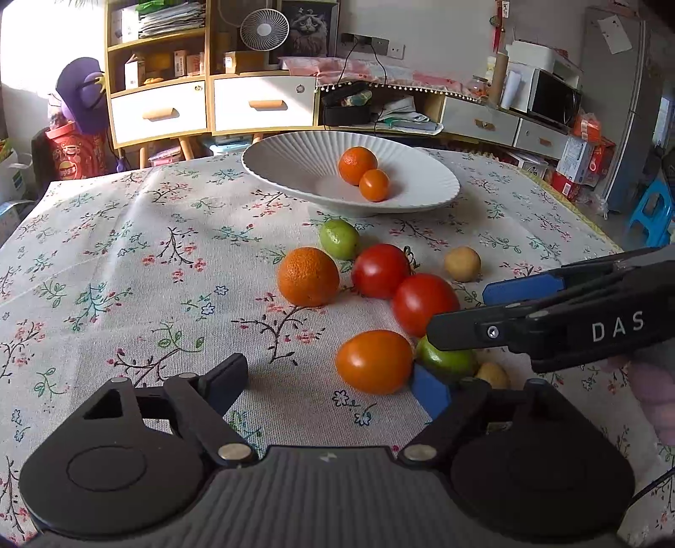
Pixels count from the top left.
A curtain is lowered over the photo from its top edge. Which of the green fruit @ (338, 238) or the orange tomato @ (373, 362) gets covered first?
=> the green fruit
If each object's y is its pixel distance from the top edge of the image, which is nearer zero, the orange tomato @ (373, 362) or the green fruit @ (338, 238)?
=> the green fruit
